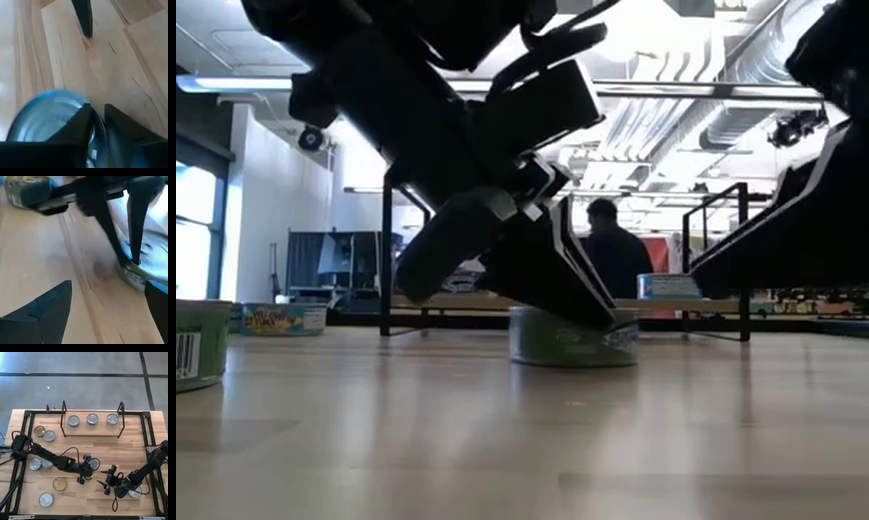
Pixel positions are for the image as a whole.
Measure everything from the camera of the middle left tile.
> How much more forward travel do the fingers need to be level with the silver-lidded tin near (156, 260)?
6.9 cm.
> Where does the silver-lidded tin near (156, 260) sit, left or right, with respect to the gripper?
Right.
